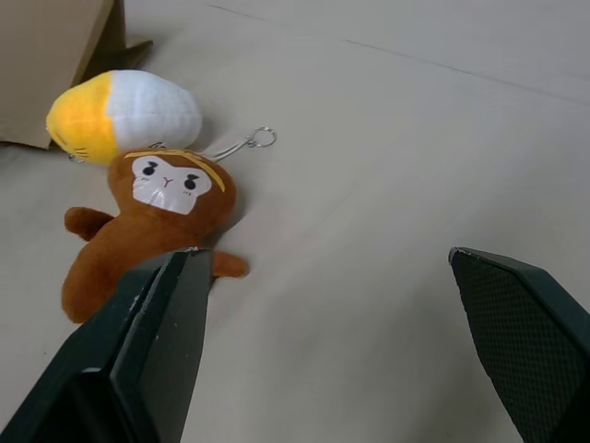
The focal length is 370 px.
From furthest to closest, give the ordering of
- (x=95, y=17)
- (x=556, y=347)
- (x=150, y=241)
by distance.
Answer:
(x=95, y=17) > (x=150, y=241) > (x=556, y=347)

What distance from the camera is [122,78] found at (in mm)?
222

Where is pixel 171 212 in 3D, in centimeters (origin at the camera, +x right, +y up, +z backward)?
(-6.0, 0.5, -18.2)

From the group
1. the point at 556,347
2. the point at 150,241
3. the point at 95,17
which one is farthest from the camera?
the point at 95,17

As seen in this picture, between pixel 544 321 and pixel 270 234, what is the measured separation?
15.0cm

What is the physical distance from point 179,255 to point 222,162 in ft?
0.562

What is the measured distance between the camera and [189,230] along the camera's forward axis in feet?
0.614

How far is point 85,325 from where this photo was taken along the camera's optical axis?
6.0 cm

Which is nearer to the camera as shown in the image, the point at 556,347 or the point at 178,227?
the point at 556,347

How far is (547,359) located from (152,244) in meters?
0.160

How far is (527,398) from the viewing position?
7.0 cm

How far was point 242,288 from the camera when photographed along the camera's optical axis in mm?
187

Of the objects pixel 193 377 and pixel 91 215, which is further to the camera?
pixel 91 215

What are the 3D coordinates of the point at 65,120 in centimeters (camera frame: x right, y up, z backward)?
(-13.7, 6.2, -21.8)

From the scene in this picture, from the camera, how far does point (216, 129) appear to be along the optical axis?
26.1cm

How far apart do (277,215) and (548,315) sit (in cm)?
15.6

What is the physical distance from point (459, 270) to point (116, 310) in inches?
3.29

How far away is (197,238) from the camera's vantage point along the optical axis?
19.3 centimetres

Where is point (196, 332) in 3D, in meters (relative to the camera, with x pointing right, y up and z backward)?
(-0.022, -0.025, -0.083)

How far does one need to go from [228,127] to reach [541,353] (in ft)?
0.760

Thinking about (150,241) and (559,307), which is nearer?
(559,307)

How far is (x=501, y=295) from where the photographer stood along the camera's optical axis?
0.258ft

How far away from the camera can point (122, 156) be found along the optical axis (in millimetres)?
196
